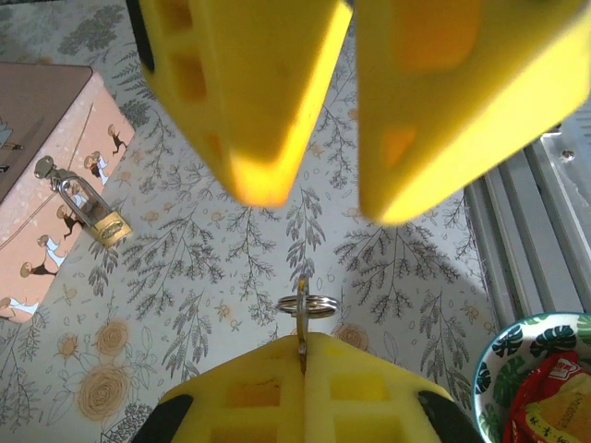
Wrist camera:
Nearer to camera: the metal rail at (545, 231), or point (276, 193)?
Point (276, 193).
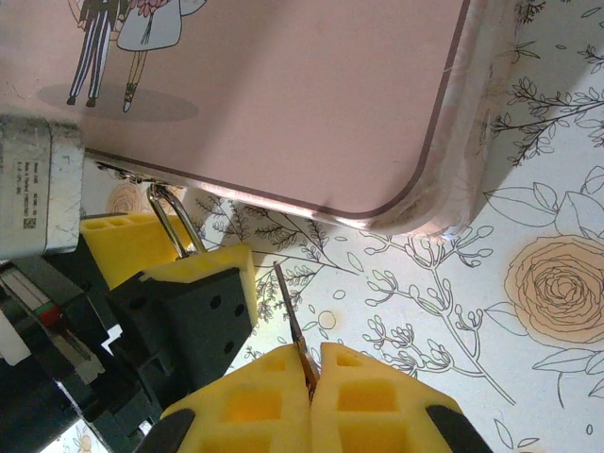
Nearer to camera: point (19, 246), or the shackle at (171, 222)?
Point (19, 246).
